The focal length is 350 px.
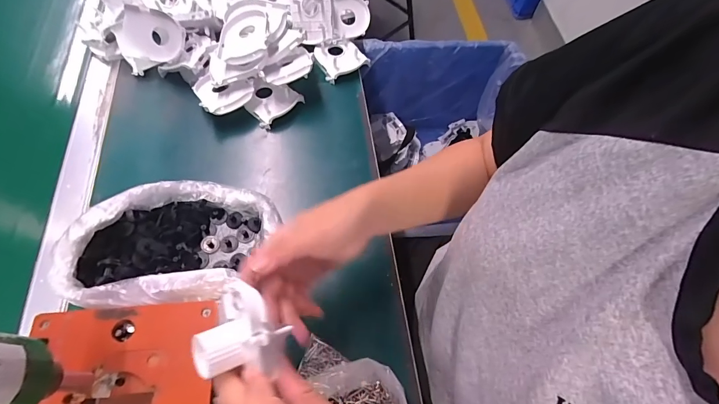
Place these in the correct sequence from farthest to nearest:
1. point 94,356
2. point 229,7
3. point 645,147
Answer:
point 229,7 → point 94,356 → point 645,147

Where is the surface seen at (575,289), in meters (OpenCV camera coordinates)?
(0.144, 0.058, 0.234)

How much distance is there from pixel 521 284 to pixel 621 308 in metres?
0.063

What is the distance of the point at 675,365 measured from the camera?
195mm

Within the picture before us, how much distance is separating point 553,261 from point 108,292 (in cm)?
37.2

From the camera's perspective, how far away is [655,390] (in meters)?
0.197

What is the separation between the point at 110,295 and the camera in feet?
1.057

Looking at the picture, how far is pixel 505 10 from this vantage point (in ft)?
4.900

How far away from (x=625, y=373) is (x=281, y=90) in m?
0.459

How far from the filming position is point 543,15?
1470 mm

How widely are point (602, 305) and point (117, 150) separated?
526 millimetres

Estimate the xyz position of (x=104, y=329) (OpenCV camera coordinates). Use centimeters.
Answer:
(-21.3, 10.7, 29.5)

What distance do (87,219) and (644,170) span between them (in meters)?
0.464

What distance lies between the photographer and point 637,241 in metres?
0.205

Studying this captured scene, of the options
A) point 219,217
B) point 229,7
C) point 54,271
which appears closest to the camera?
point 54,271

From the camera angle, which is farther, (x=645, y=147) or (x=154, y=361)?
(x=154, y=361)

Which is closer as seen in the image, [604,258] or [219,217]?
[604,258]

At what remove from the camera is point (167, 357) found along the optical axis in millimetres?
289

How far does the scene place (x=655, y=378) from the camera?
0.198 metres

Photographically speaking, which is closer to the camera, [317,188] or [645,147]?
[645,147]

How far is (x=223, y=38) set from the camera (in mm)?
461

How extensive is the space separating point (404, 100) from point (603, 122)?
2.367ft

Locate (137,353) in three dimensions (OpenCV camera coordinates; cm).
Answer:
(-18.1, 12.4, 28.9)
